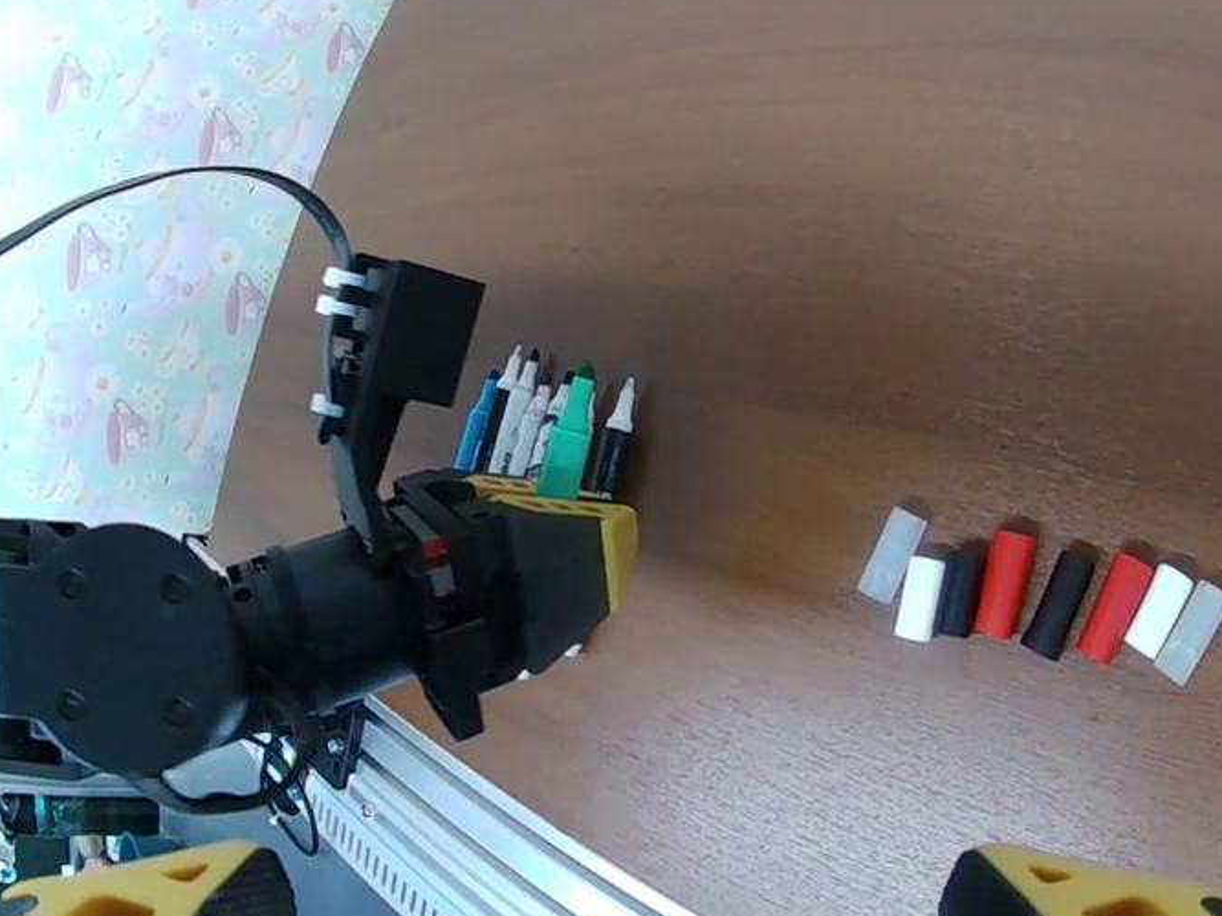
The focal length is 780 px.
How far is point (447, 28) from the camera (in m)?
0.59
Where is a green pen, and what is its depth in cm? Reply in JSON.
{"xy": [567, 455], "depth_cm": 32.1}
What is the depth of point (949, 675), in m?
0.28
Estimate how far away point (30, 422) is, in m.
0.57
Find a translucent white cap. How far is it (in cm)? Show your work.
Location: (902, 532)
Edges: (872, 598), (911, 514)
Size in pixels = sqrt((911 - 872)^2 + (598 - 514)^2) = 93 px
True size: about 3.6 cm
Depth = focal length * true size / size in pixels = 780 * 3.6 / 93 = 30.2 cm
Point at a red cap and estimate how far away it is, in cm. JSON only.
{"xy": [1125, 581], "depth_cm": 22.8}
